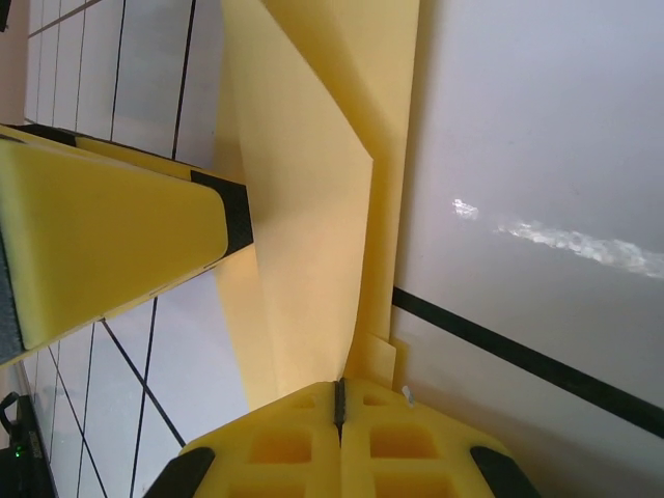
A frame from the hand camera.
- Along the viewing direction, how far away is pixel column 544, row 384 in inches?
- 3 inches
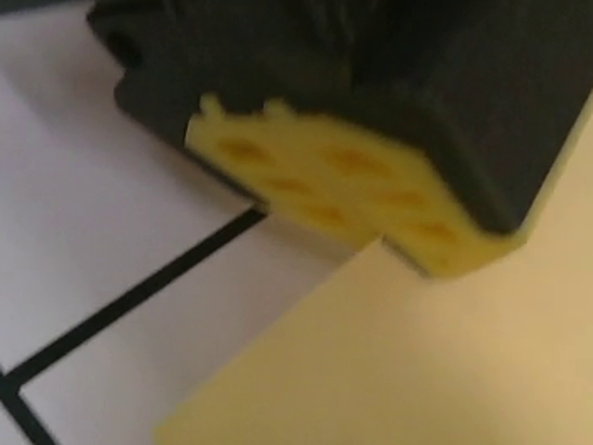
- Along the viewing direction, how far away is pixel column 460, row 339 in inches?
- 6 inches
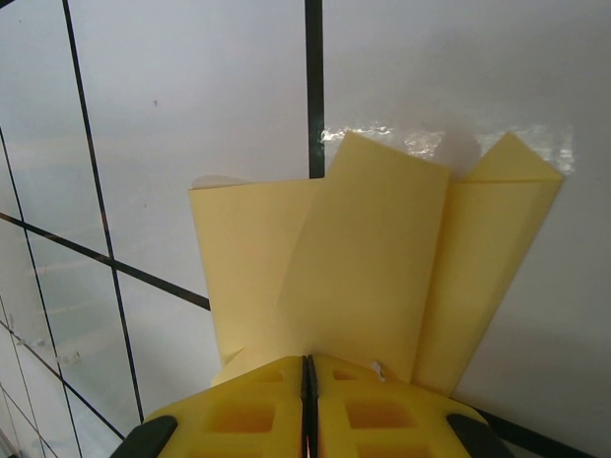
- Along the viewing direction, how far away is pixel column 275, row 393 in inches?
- 3 inches
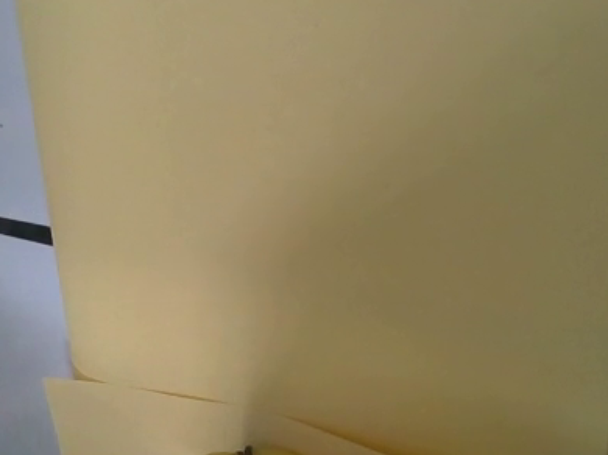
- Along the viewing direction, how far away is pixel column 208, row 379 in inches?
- 4 inches
